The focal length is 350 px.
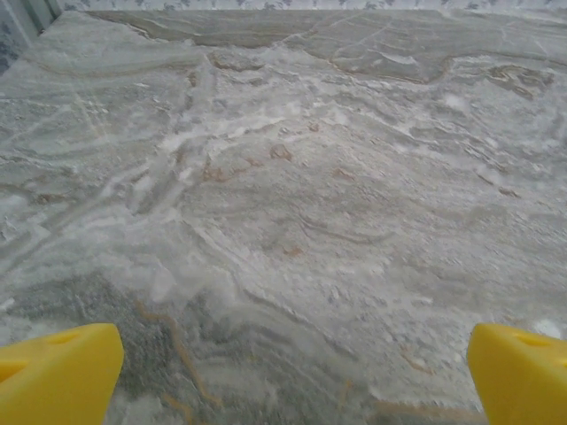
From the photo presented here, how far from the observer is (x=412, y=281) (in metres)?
0.17

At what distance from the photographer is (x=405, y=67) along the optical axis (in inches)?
11.41

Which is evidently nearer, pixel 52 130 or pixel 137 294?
pixel 137 294

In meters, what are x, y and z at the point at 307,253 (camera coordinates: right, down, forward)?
(0.010, 0.021, 0.178)

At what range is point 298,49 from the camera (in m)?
0.31

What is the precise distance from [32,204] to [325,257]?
0.17 m

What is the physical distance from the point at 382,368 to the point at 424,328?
0.03 metres

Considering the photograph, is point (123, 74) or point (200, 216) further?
point (123, 74)

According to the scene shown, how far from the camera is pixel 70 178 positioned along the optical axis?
21.4 centimetres

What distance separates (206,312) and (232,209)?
61 millimetres

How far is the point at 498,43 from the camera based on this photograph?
315mm

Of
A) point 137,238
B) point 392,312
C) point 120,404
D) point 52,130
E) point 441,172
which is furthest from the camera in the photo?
point 52,130

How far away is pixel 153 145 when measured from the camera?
0.762ft

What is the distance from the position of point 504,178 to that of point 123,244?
0.22 meters

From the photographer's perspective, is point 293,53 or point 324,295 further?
point 293,53

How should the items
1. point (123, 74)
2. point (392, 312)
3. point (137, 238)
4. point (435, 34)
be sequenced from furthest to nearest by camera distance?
point (435, 34)
point (123, 74)
point (137, 238)
point (392, 312)

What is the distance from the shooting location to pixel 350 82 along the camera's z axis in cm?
27.6

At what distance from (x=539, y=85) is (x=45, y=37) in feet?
1.45

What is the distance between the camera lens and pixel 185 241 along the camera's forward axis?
184 millimetres

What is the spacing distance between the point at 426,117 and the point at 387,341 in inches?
6.60

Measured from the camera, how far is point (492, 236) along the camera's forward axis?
7.23 inches

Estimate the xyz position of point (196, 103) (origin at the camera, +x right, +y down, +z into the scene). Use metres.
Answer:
(-0.069, -0.083, 0.262)

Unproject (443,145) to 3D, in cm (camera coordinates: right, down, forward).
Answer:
(10.3, -4.5, 22.9)
